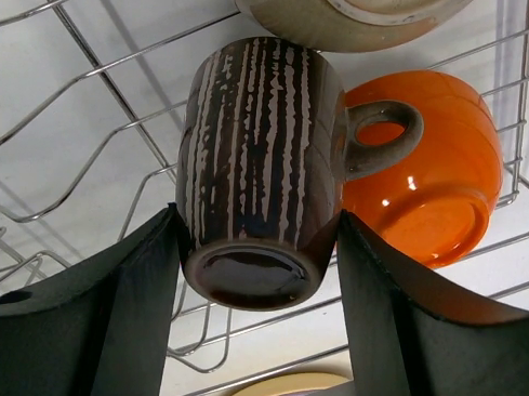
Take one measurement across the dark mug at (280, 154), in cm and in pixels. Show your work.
True size ≈ 8.8 cm
Opposite edges: (201, 293), (330, 67)
Size in pixels = sqrt((330 - 201)^2 + (293 - 67)^2) = 260 px
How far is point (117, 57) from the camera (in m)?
0.203
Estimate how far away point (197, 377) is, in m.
0.434
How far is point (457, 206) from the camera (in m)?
0.190
